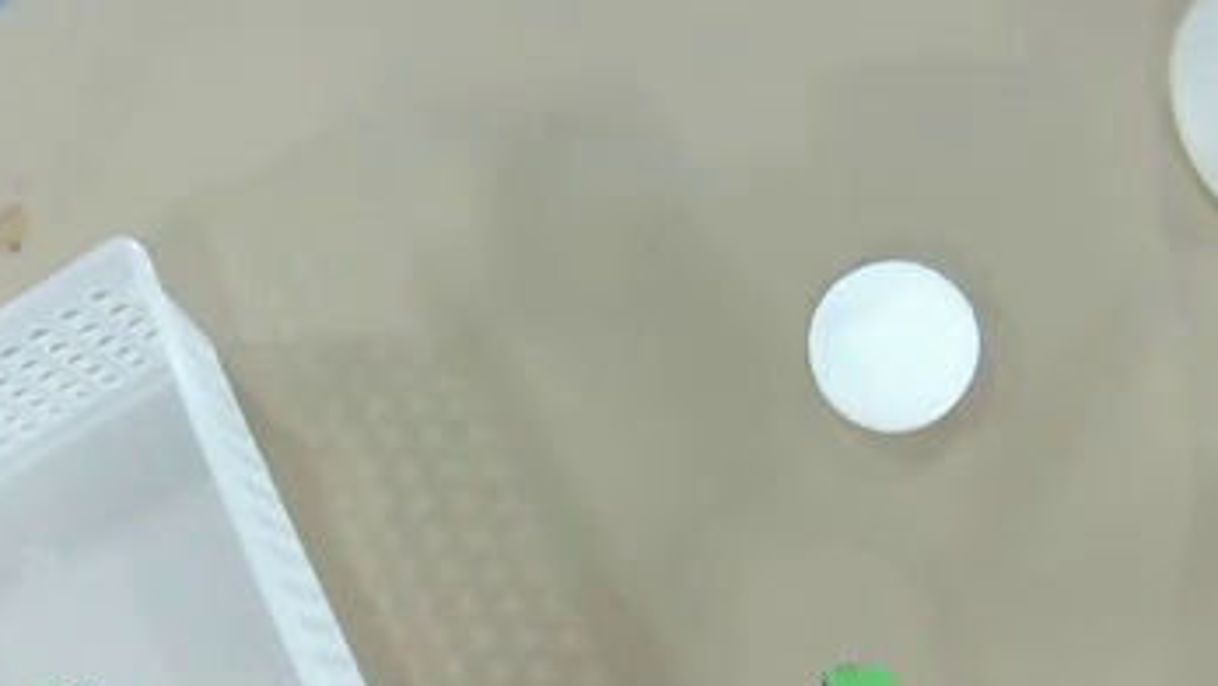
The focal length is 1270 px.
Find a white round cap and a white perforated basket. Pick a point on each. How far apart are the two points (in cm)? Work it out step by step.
White round cap: pixel (894, 327), depth ~ 38.5 cm
White perforated basket: pixel (75, 530), depth ~ 42.9 cm
Gap across the image ~ 28.1 cm
Depth gap = 42.9 - 38.5 = 4.4 cm
Straight-line distance = sqrt(gap across the image**2 + depth gap**2) = sqrt(28.1**2 + 4.4**2) = 28.4 cm
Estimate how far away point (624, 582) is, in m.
0.390
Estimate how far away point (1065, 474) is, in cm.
37.0
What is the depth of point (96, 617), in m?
0.420
